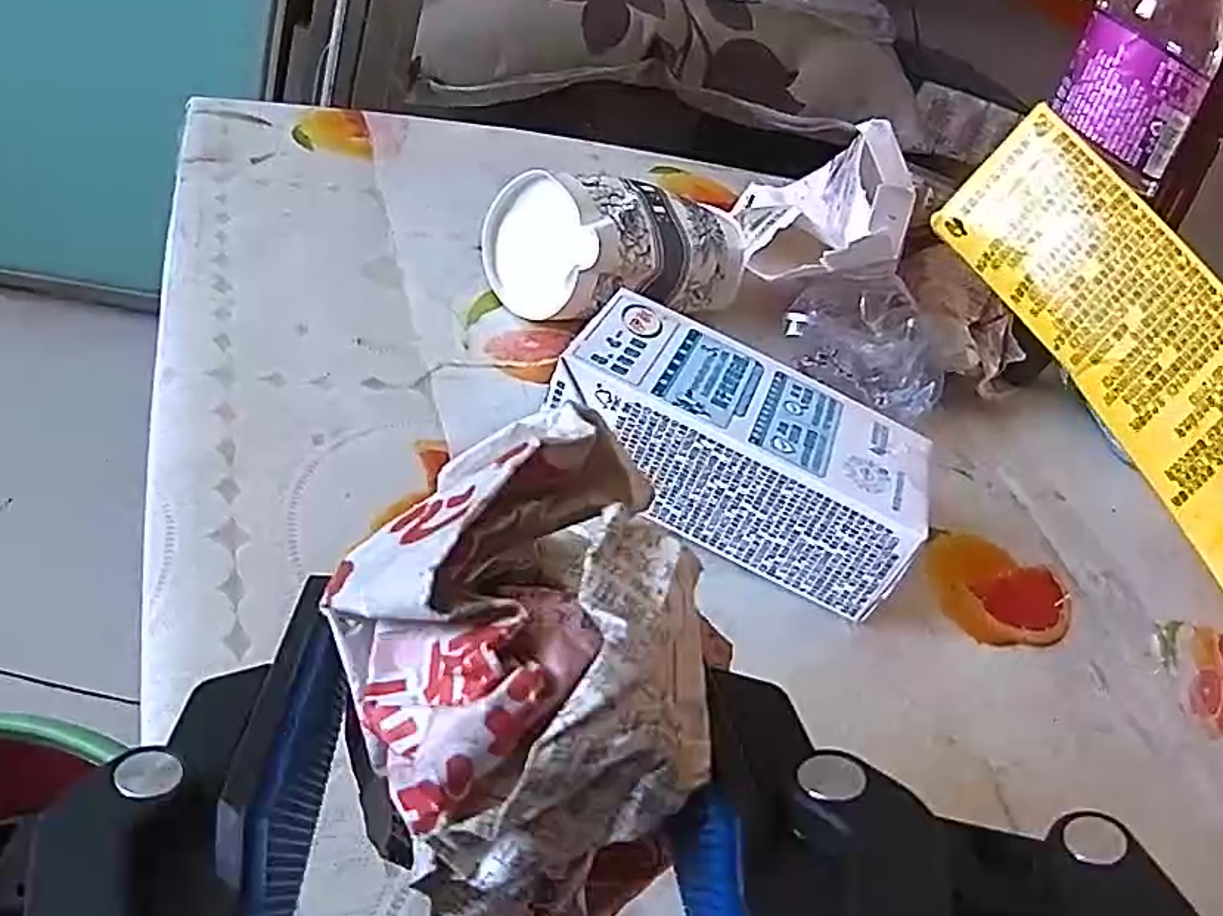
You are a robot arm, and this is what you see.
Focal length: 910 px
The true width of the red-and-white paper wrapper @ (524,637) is 3.5 cm.
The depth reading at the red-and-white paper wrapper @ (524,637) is 8.5 cm.
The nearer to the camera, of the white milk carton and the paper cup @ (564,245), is the white milk carton.
